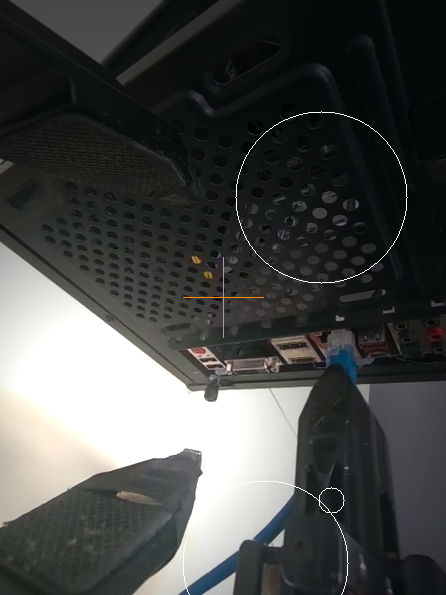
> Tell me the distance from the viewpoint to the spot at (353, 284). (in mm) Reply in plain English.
I'd estimate 151 millimeters.
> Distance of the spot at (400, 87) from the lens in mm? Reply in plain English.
Maybe 92 millimeters.
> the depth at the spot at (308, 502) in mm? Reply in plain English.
Approximately 112 millimeters.
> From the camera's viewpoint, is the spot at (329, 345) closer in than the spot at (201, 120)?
No
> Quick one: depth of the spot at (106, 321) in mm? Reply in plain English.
Close to 223 millimeters.
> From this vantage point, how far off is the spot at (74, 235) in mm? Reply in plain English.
About 165 millimeters from the camera.
